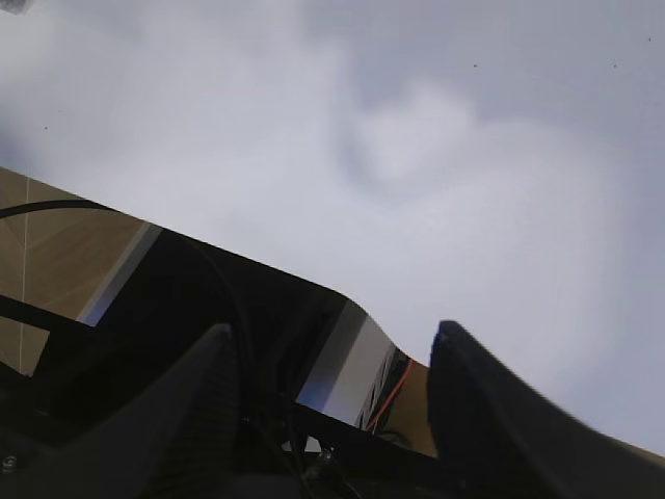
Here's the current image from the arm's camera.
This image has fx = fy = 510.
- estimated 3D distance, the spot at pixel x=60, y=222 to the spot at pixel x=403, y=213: 129 cm
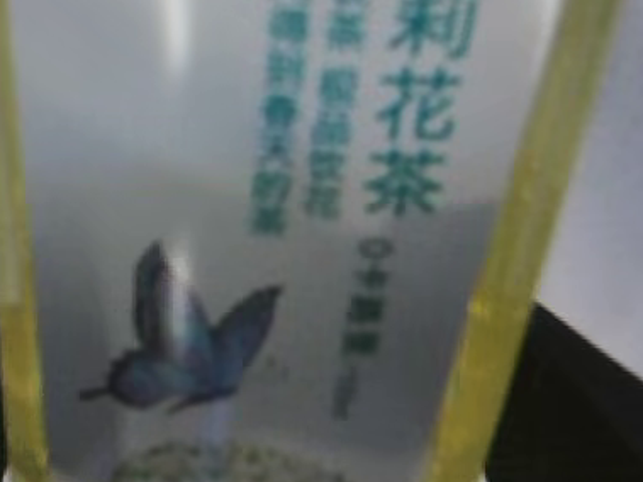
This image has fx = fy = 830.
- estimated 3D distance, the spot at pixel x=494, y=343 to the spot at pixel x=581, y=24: 5 cm
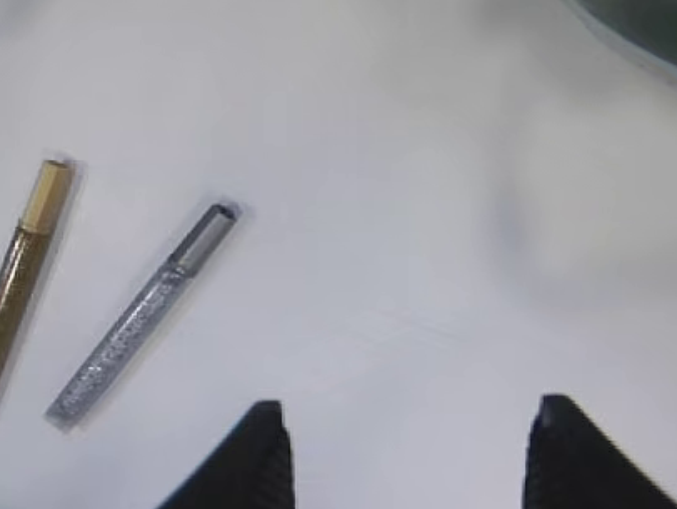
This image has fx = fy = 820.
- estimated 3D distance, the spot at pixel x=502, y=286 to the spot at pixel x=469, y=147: 6 cm
